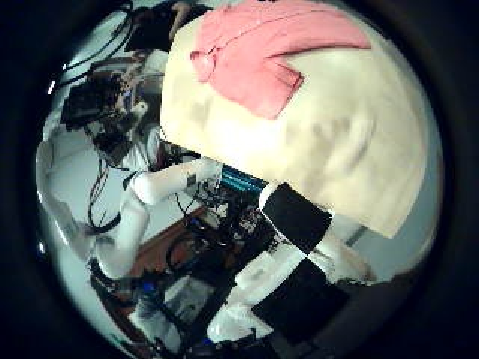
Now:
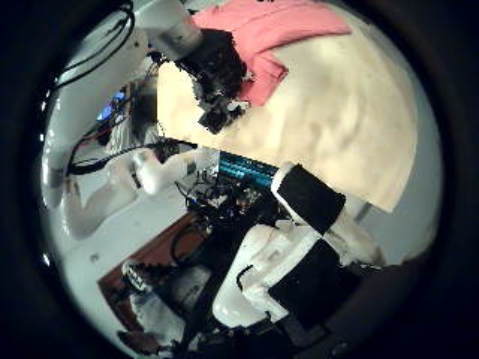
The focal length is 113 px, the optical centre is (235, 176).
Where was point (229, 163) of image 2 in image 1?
[232, 177]
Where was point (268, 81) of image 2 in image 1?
[282, 89]
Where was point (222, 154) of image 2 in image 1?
[224, 167]
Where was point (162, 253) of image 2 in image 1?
[158, 255]
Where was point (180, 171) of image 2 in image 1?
[180, 184]
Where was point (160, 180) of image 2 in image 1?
[160, 195]
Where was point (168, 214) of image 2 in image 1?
[167, 217]
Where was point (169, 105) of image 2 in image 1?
[173, 109]
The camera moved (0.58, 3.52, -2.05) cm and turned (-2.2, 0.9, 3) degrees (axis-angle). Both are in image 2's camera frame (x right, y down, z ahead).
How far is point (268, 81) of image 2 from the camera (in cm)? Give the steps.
Same point in image 1: (282, 89)
Lens distortion: too large to triangulate
Depth: about 23.9 cm
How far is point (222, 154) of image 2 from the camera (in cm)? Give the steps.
Same point in image 1: (224, 167)
Lens distortion: small
With the camera's turn undone = (224, 167) rotated by (2.2, -0.9, -3) degrees = (222, 163)
Disparity in y = 163 - 154 = 9 px, too small to triangulate
Depth: about 49.9 cm
